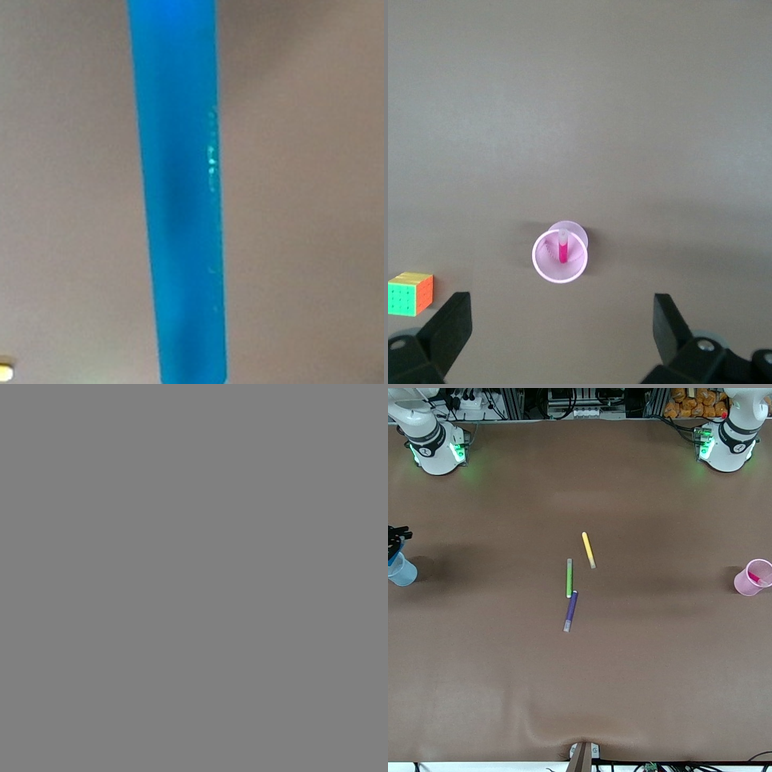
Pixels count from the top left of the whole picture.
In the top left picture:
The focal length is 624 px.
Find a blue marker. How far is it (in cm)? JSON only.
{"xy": [172, 150], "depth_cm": 9.9}
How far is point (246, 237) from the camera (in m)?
0.47
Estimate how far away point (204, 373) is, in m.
0.12
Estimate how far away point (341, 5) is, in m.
0.30
